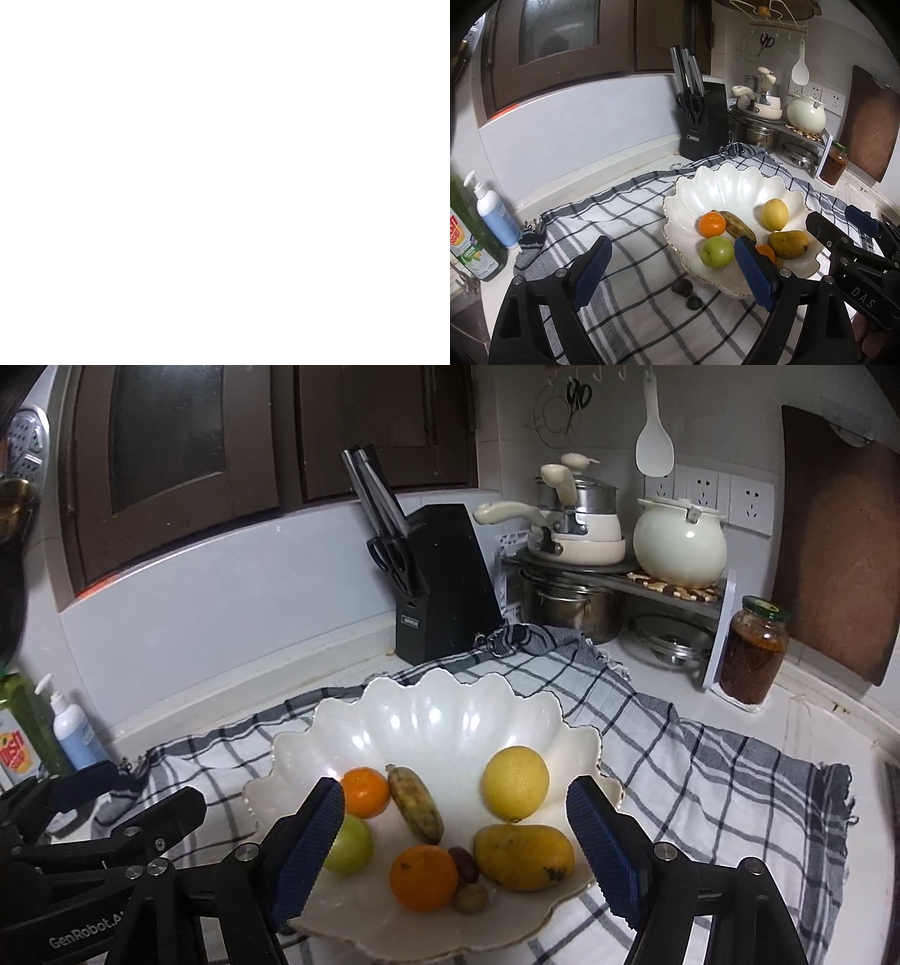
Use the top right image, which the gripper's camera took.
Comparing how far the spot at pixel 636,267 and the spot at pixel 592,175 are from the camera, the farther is the spot at pixel 592,175.
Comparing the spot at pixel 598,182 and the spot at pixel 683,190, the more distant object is the spot at pixel 598,182.
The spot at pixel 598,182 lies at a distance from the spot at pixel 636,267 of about 244 millimeters.
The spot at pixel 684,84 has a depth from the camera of 383 millimeters.
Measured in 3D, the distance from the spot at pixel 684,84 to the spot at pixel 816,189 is 515 millimeters.
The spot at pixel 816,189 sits 419 millimeters from the camera.
